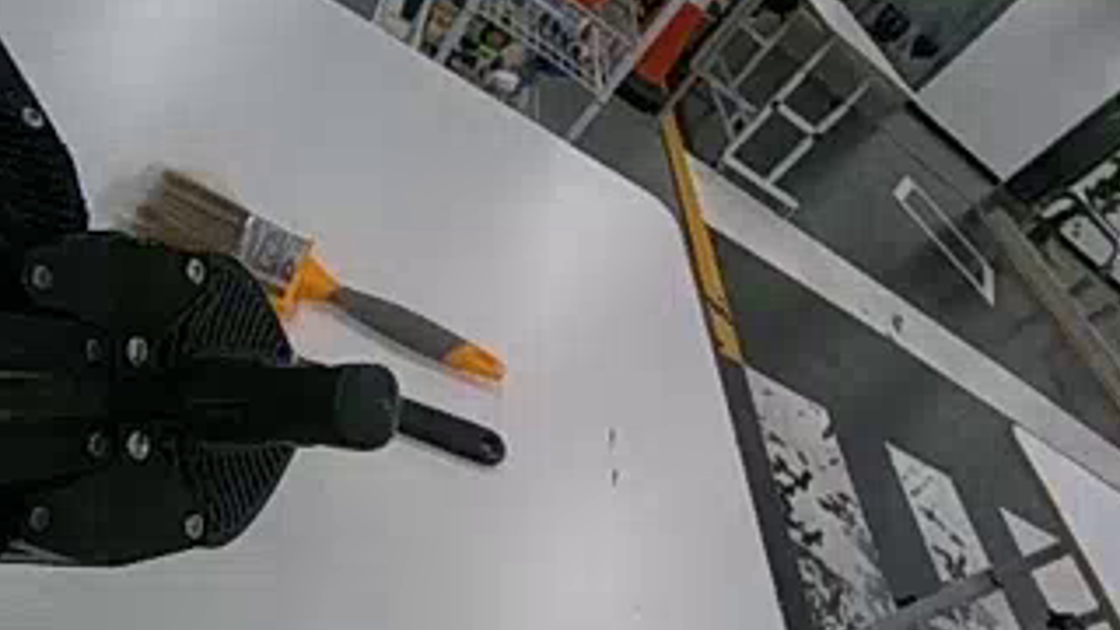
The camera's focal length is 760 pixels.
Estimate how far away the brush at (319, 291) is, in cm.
42.4
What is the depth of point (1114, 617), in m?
0.94
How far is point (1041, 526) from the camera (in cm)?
315.6
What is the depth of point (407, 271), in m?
0.52
